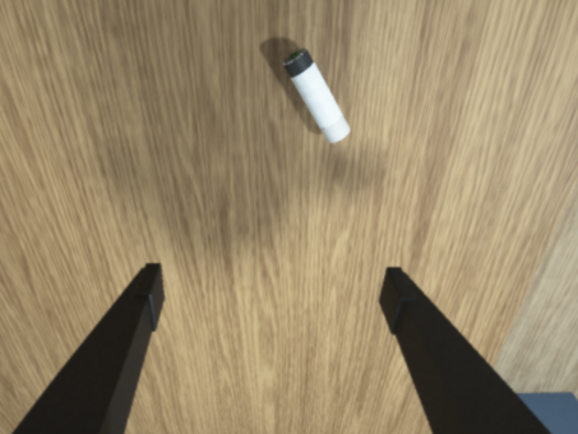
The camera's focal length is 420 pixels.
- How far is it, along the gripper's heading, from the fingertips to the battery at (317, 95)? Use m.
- 0.163 m more.
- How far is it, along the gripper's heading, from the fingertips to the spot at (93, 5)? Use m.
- 0.179 m more.
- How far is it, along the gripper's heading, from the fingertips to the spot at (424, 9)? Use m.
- 0.178 m more.
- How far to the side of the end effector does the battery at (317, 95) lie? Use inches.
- About 1.4 in right, I think.
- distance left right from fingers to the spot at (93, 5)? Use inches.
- Probably 4.3 in left.
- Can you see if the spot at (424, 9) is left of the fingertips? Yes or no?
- No
